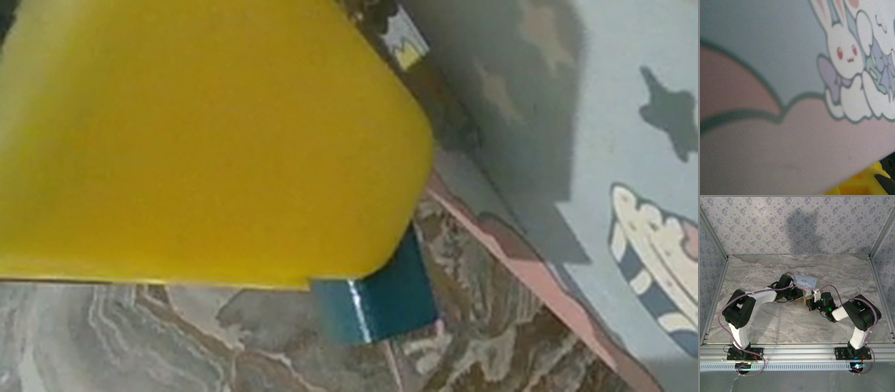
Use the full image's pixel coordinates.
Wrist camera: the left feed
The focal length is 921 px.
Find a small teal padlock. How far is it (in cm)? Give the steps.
Pixel: (379, 292)
Endpoints: (324, 320), (426, 272)
Size in pixels = sqrt((426 - 324)^2 + (320 - 272)^2) = 113 px
Physical size ≈ 1.1 cm
Depth = focal length * physical size / size in pixels = 921 * 1.1 / 113 = 9.0 cm
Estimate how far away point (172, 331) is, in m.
0.18
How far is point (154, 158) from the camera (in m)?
0.06
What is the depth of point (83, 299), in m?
0.20
